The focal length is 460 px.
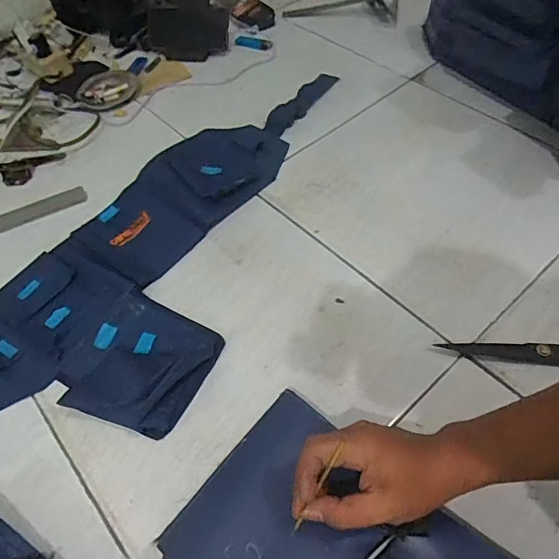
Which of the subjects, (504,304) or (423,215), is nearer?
(504,304)

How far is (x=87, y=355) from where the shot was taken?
1.789 feet

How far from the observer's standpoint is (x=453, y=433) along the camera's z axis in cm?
37.4

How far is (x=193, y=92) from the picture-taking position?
84.8 cm

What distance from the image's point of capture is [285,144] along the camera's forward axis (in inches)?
29.67

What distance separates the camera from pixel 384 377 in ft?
1.697

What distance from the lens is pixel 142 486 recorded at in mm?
459

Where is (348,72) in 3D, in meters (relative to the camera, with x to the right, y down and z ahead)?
(0.131, -0.393, 0.866)

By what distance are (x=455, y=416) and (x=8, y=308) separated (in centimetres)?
56.3

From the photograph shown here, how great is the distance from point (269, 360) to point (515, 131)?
0.563 m

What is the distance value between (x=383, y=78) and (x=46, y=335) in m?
0.725

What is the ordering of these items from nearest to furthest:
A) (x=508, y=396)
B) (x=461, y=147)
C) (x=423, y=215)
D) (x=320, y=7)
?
(x=508, y=396)
(x=423, y=215)
(x=461, y=147)
(x=320, y=7)

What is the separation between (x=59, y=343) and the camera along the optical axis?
56.2 cm

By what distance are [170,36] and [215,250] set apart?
0.542 meters

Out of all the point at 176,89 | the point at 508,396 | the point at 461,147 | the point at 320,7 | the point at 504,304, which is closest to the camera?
the point at 508,396

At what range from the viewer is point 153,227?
0.661 metres

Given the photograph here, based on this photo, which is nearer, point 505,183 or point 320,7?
point 505,183

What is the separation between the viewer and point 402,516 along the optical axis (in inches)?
13.42

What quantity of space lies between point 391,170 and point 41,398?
57.2 centimetres

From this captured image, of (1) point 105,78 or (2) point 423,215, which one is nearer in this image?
(2) point 423,215

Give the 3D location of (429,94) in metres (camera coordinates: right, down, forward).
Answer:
(0.268, -0.332, 0.817)

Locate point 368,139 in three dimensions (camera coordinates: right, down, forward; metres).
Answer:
(0.144, -0.226, 0.732)

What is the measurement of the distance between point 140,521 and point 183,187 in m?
0.446
